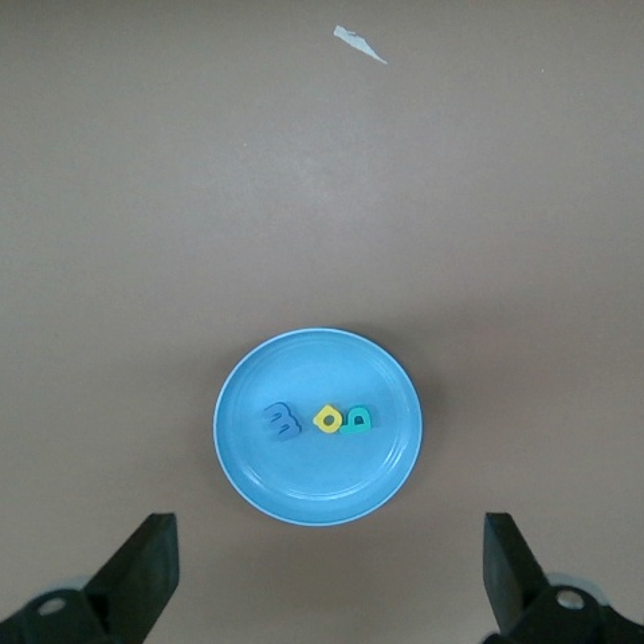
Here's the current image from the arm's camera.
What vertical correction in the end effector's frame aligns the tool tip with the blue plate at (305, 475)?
Down by 4.6 inches
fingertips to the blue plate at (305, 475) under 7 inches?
No
